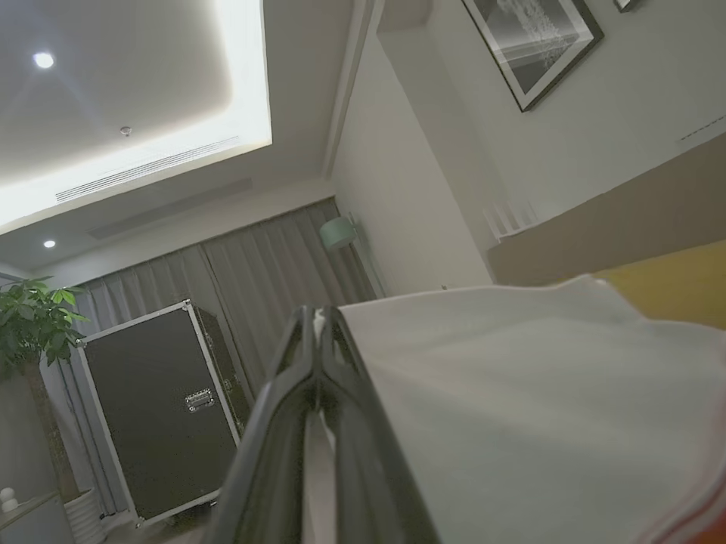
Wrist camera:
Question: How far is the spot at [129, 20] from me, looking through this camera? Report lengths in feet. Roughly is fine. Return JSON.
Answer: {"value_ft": 5}

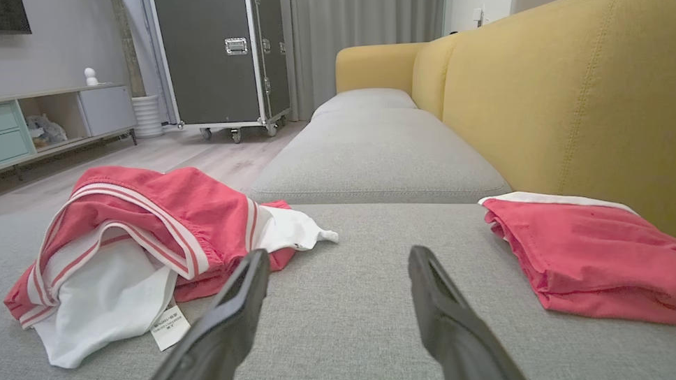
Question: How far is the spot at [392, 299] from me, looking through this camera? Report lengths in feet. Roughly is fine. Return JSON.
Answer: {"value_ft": 1}

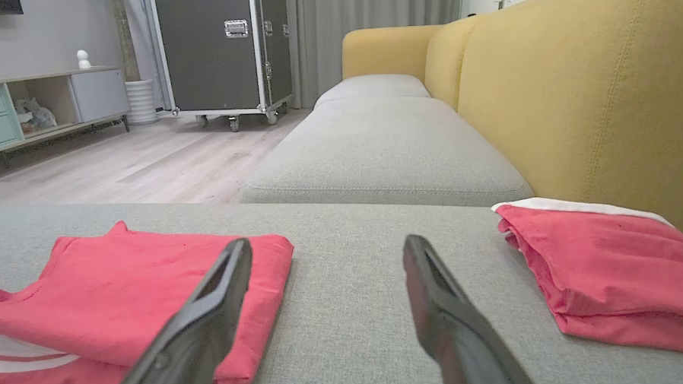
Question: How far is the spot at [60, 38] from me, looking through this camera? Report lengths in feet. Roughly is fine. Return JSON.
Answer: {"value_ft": 9}

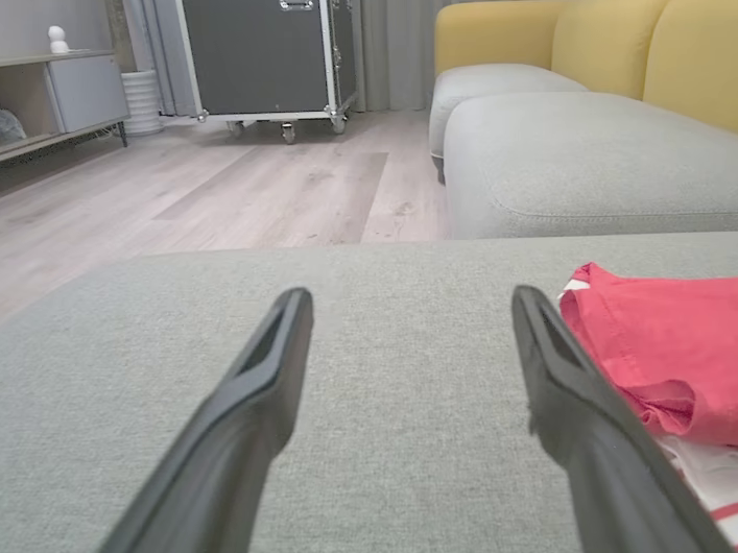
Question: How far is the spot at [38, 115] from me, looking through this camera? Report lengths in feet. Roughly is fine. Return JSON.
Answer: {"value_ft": 8}

